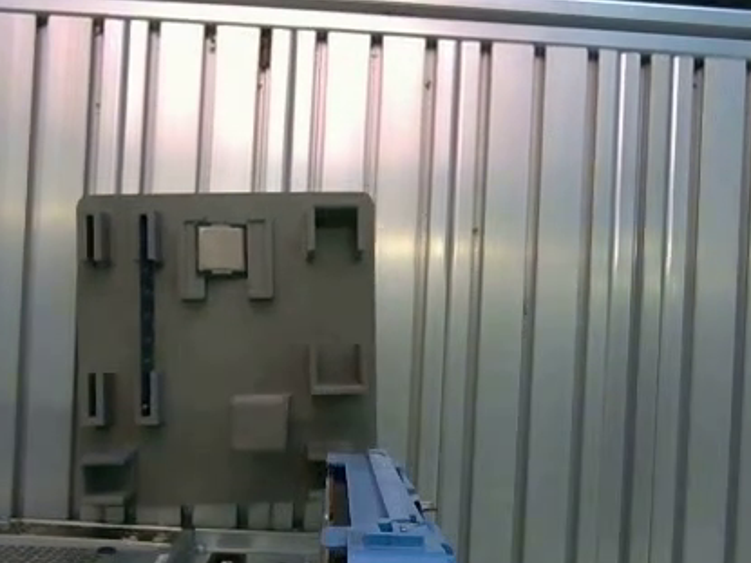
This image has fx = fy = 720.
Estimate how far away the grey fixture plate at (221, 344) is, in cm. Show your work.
True span ≈ 23.5 cm
Edges: (223, 194), (223, 527)
Apparent span = 527 - 194 = 333 px
Distance = focal length * true span / apparent span = 720 * 23.5 / 333 = 50.8 cm
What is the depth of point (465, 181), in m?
0.520
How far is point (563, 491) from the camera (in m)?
0.520
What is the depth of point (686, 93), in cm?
52.7
